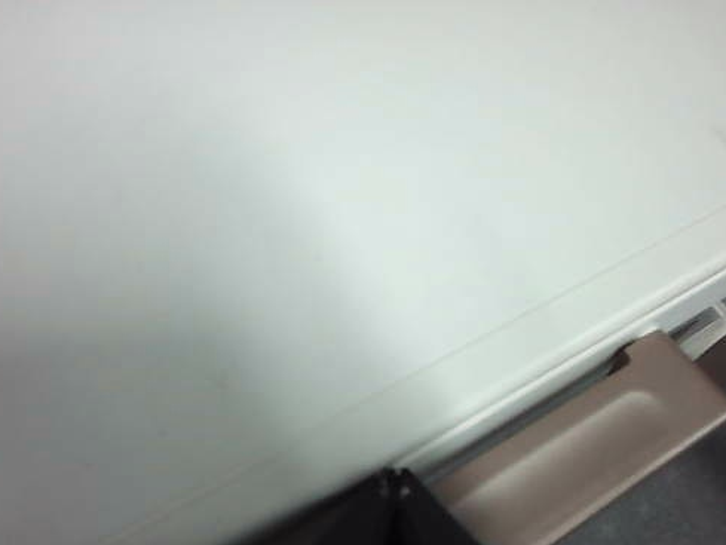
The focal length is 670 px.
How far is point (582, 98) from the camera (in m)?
0.18
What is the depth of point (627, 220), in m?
0.17
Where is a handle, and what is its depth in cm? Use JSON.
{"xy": [584, 453], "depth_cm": 14.9}
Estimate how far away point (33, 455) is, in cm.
12.5
